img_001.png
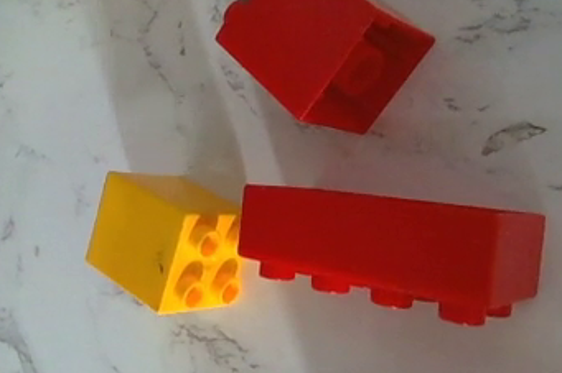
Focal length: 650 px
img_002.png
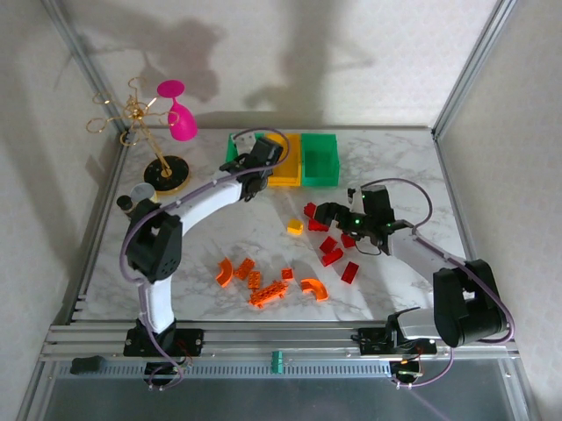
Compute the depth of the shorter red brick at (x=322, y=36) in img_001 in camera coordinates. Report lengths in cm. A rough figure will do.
15

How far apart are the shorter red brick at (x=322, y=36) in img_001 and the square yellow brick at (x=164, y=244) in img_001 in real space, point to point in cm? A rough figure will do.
7

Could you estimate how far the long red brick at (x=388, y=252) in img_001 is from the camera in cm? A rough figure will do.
14

